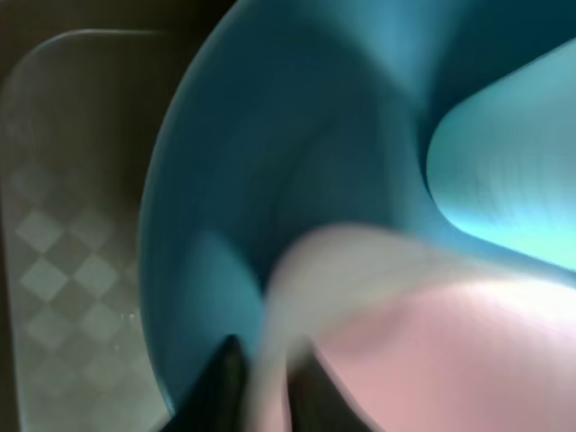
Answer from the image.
[request] How far off is the surface at column 430, row 228 from whoever took this picture, in millimeters? No need to be exact. Leave out the unit.
[reply] 161
[request] I need to know: is the surface at column 43, row 118 nearer the camera than the surface at column 449, row 76 is? (Y/N)
[reply] Y
[request] Could you check if the surface at column 430, row 76 is closer to the camera than 300mm? (Y/N)
[reply] Y
[request] How far does the surface at column 79, row 223 lie from the point of view of this shot, in millimeters? No need to be exact. Leave out the unit.
[reply] 134
[request] Camera-to-surface at column 301, row 52 range, in millimeters? No need to be exact. Leave out the unit.
[reply] 124
[request] How far is the surface at column 301, row 52 to the surface at column 430, row 228, in millimeters? No need to be exact. Leave out the unit.
[reply] 86
[request] How far from the camera would you say the surface at column 157, row 88 is, in millimeters? No need to be exact. Leave out the unit.
[reply] 138
[request] The surface at column 79, row 223 to the surface at column 43, row 118, how far, in millimeters? No need to be exact. Leave out the unit.
[reply] 38
